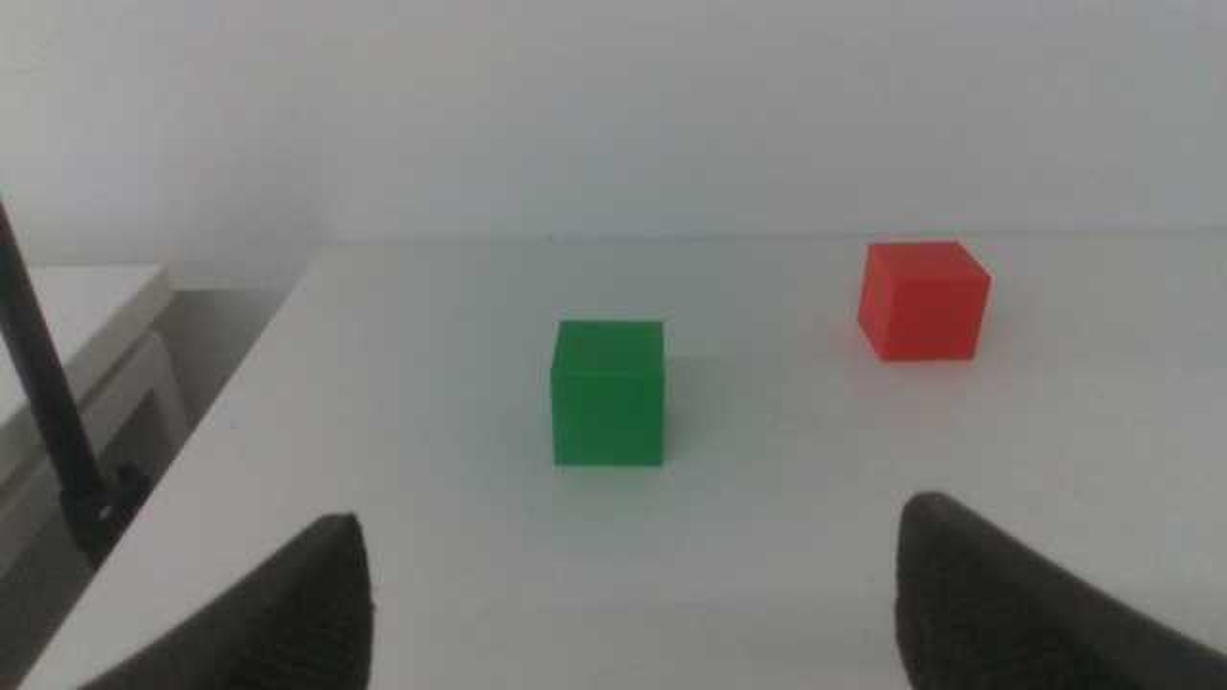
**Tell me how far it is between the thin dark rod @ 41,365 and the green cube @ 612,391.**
~0.247 m

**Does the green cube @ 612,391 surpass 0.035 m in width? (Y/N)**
Y

